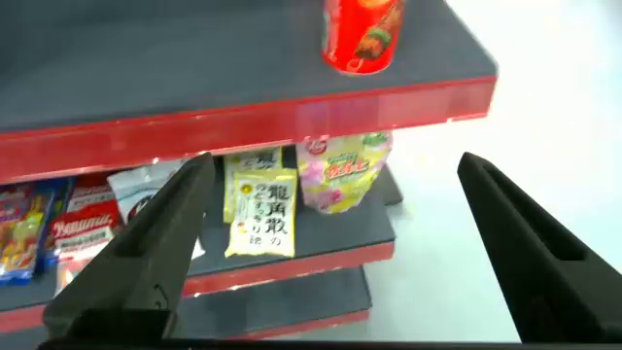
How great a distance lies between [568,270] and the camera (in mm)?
75

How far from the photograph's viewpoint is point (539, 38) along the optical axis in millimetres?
1951

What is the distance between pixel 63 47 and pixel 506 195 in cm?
39.2

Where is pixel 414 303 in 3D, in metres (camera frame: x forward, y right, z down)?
(1.142, 0.359, 0.449)

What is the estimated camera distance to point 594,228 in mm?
1350

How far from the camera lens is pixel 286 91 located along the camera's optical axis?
0.273m

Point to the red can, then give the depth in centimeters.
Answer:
(360,39), 25.9 centimeters

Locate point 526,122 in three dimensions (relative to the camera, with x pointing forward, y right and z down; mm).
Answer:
(1621, 1072, -273)

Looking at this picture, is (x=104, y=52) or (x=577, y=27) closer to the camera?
(x=104, y=52)

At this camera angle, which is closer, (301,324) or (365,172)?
(365,172)

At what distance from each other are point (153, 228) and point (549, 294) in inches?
3.99

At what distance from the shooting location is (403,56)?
30.5 cm

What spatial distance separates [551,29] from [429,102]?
2.337 meters

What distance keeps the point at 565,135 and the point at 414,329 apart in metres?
1.263

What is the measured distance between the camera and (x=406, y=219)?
4.259 feet

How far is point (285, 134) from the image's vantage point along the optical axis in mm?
285

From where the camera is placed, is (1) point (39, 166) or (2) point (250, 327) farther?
(2) point (250, 327)

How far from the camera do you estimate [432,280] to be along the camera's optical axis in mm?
1189
